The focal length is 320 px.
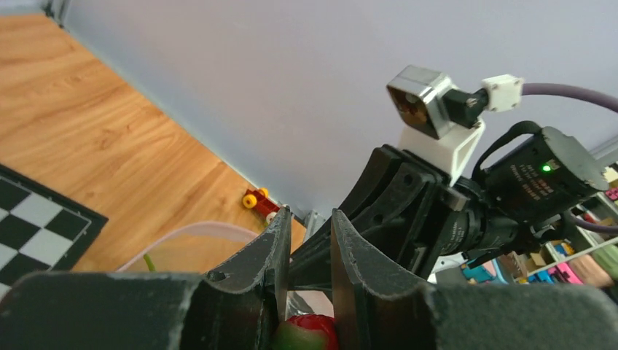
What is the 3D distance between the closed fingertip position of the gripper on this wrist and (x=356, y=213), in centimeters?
8.6

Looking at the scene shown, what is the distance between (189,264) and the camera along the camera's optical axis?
51.3 cm

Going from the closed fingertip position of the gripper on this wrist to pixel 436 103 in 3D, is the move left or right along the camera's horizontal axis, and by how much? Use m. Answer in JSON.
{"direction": "right", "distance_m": 0.078}

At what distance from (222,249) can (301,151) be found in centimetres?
29.8

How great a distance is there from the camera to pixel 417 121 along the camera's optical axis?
0.726 ft

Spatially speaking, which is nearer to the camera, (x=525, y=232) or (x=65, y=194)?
(x=525, y=232)

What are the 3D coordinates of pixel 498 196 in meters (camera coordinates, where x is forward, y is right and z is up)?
(0.239, 0.140, -0.014)

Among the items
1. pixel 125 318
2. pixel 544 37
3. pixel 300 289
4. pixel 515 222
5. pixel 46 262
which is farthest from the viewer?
pixel 544 37

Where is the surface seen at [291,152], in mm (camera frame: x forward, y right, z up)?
(760, -57, 61)

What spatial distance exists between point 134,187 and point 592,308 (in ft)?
1.955

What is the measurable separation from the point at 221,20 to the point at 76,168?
37.8cm

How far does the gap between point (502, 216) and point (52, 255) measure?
47.2 cm

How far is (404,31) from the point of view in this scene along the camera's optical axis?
583 millimetres

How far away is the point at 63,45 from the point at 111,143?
243mm

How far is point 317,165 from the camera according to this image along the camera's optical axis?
2.520 feet

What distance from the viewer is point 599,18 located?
1.703 ft

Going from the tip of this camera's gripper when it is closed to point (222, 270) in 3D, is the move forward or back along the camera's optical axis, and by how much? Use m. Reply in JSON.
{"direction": "back", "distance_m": 0.071}

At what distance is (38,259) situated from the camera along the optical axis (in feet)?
1.153

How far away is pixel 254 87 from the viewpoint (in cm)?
68.8

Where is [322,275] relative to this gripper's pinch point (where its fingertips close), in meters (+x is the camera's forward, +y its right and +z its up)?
(0.067, 0.007, -0.050)

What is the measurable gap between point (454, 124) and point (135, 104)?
0.638 metres

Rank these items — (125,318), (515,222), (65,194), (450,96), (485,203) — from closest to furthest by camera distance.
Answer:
(125,318), (450,96), (485,203), (515,222), (65,194)

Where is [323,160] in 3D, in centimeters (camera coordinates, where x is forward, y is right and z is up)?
(75.7, 2.2, 4.3)

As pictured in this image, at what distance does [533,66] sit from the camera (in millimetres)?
576

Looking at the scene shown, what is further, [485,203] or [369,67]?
[369,67]

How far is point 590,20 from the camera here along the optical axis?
52.3 cm

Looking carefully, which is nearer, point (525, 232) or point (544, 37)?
point (525, 232)
